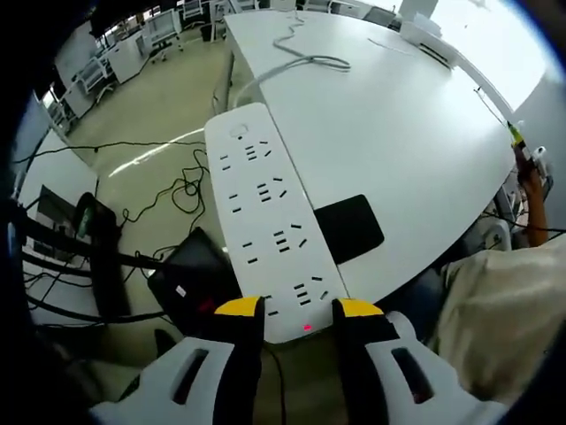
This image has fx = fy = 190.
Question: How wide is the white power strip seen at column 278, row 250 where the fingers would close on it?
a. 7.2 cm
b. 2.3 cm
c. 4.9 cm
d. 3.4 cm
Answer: a

